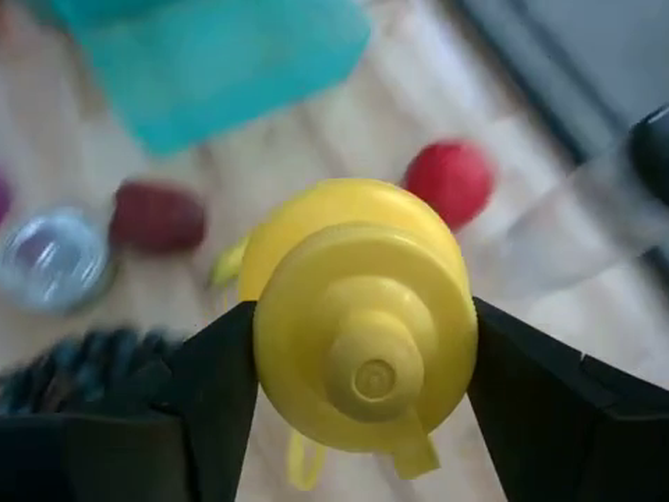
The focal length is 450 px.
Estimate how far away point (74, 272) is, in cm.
35.4
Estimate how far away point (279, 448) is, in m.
0.359
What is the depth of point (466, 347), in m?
0.091
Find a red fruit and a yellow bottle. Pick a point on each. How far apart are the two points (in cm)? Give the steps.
Red fruit: at (449, 176), depth ≈ 37.6 cm
Yellow bottle: at (353, 278), depth ≈ 9.0 cm
Difference across the image ≈ 11.8 cm
Depth difference = 37.6 - 9.0 = 28.6 cm
Straight-line distance = √(difference across the image² + depth difference²) = √(11.8² + 28.6²) = 30.9 cm
